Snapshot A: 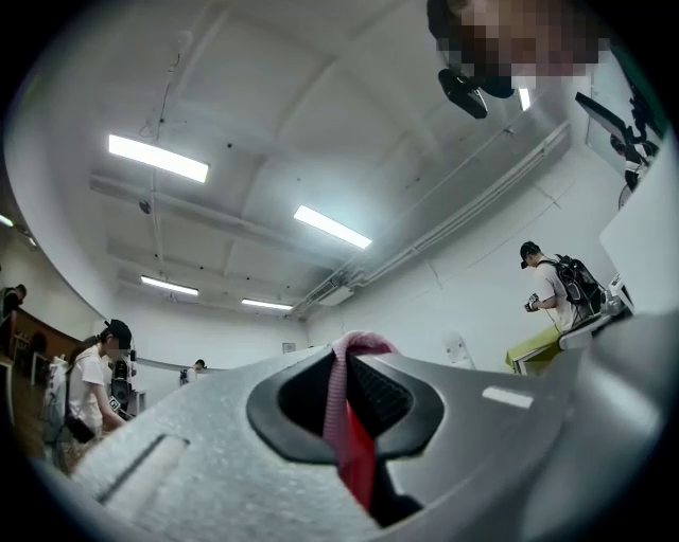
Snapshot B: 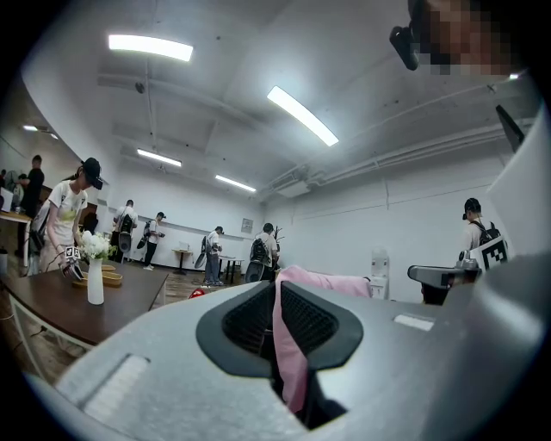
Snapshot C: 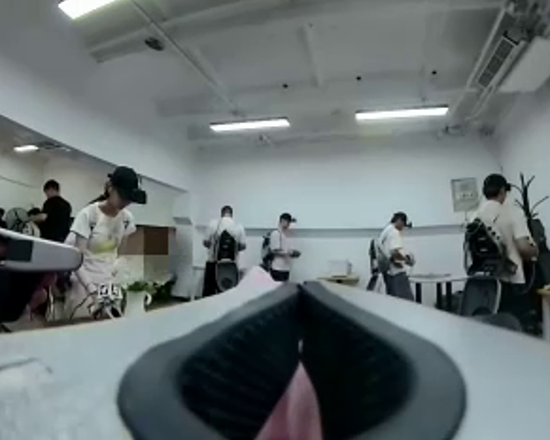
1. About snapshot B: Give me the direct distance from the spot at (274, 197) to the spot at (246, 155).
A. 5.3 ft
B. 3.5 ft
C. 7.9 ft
C. 7.9 ft
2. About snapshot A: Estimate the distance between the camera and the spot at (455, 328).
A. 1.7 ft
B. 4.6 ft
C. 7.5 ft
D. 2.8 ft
C. 7.5 ft
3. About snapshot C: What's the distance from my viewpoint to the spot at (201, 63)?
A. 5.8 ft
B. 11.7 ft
B. 11.7 ft
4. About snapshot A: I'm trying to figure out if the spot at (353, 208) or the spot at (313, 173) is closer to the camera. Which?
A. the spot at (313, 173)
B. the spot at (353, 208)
A. the spot at (313, 173)
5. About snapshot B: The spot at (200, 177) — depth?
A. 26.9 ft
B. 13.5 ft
B. 13.5 ft
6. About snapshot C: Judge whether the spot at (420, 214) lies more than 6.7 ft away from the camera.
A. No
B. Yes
B. Yes
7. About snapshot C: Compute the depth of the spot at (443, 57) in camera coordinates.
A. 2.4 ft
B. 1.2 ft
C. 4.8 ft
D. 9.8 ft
D. 9.8 ft
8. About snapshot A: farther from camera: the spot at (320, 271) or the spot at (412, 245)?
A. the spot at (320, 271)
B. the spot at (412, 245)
A. the spot at (320, 271)
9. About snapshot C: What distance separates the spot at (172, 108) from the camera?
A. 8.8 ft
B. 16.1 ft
B. 16.1 ft
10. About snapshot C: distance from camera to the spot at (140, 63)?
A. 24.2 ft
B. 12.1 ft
B. 12.1 ft
